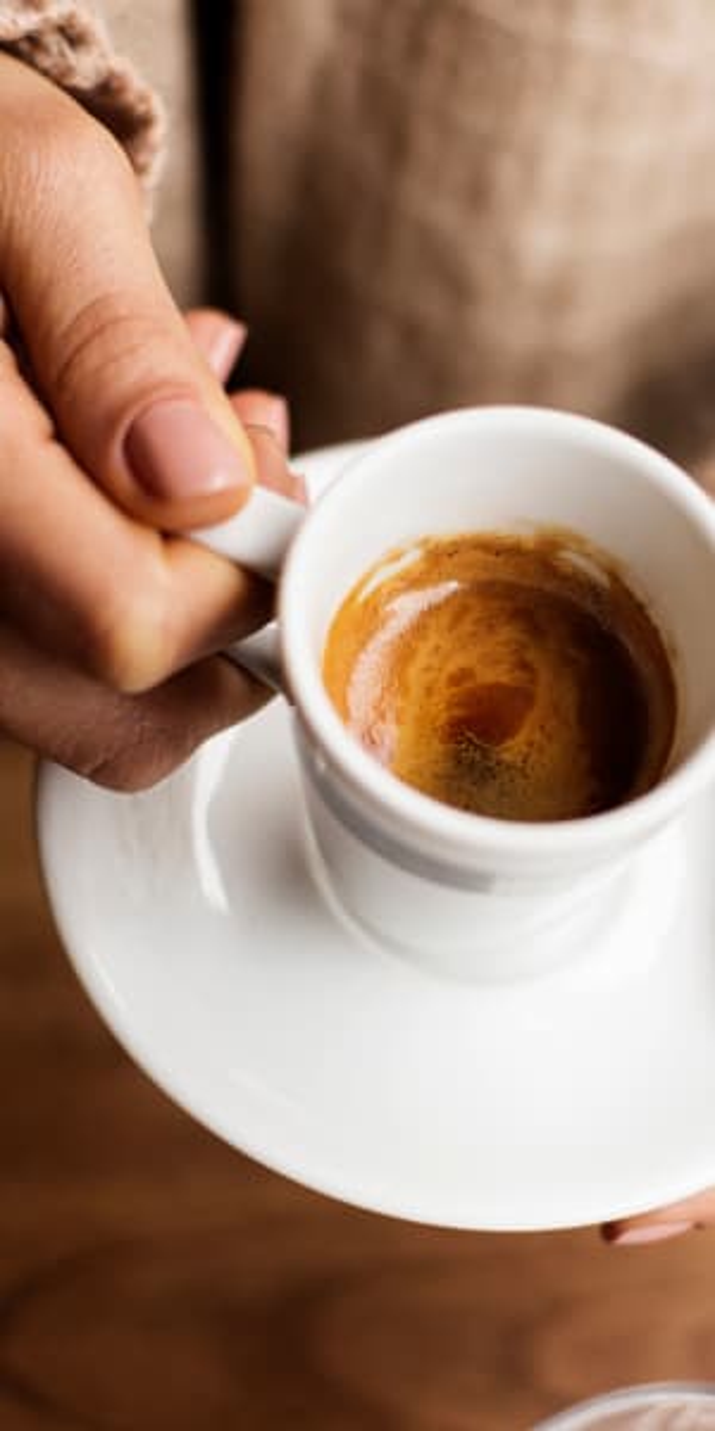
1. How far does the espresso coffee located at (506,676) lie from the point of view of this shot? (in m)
Roughly 0.319 metres.
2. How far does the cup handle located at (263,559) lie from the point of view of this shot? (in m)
Roughly 0.261 metres.
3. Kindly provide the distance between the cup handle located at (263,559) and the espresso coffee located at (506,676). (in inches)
roughly 2.7 inches
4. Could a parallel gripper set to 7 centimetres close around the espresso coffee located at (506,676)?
yes
